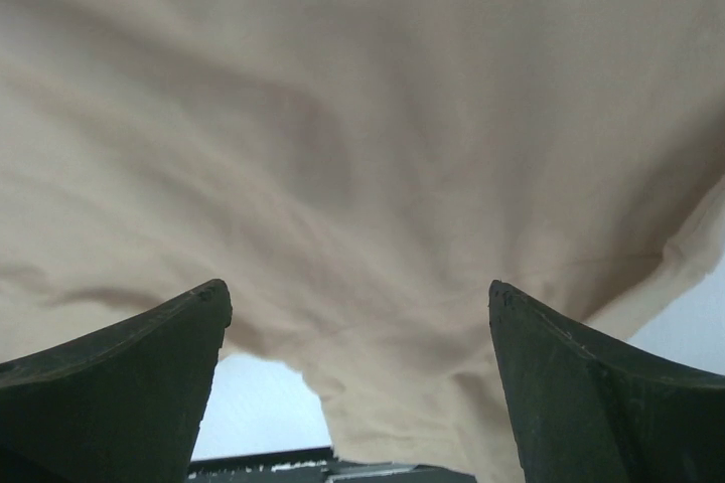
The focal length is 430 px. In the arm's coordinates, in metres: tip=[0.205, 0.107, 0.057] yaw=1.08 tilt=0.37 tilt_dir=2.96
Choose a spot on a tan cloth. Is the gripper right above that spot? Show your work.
Tan cloth: at (354, 155)
Spot straight below the gripper: (371, 233)
Error right in the picture ≈ -0.005 m
Error up in the picture ≈ 0.035 m
Picture right, in the arm's axes = (cos(yaw), sin(yaw)) = (cos(1.08), sin(1.08)) = (0.471, 0.882)
Picture up, in the arm's axes = (-sin(yaw), cos(yaw)) = (-0.882, 0.471)
Move = error right × picture right + error up × picture up = -0.005 × (0.471, 0.882) + 0.035 × (-0.882, 0.471) = (-0.033, 0.012) m
Target = tip + move = (0.205, 0.107) + (-0.033, 0.012) = (0.172, 0.119) m
Length of the move = √((-0.033)² + 0.012²) = 0.035 m
Lined up (within 0.02 m)? 0.035 ≥ 0.02, so no
